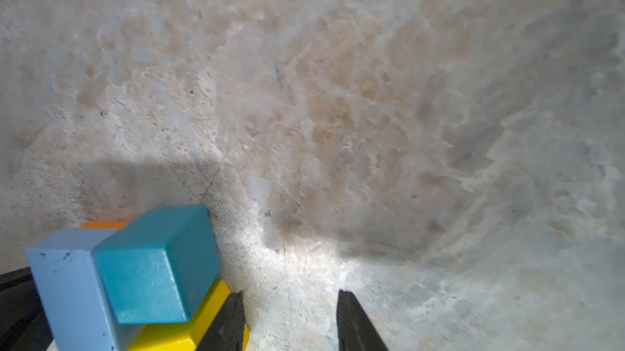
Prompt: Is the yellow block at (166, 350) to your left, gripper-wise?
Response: yep

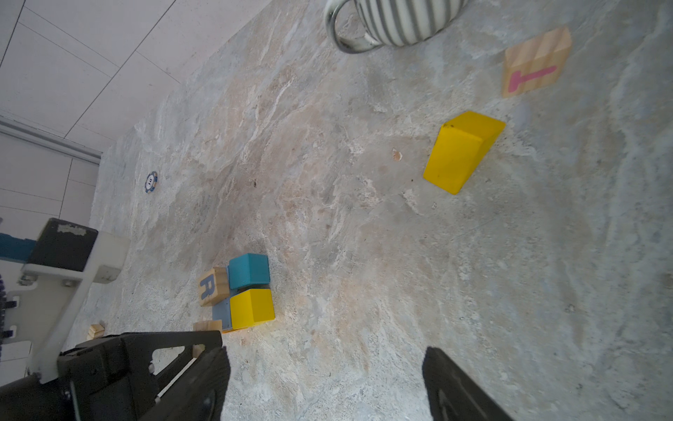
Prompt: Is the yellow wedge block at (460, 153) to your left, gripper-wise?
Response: nope

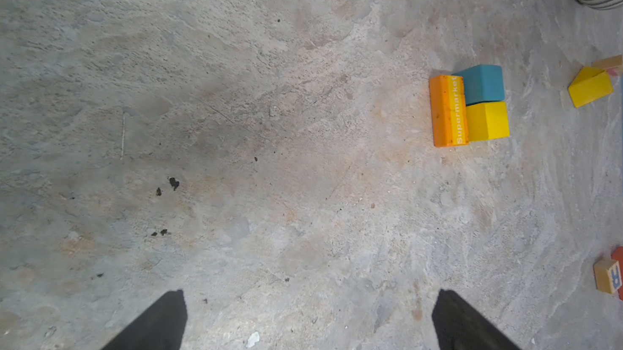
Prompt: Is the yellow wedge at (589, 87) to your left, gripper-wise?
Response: nope

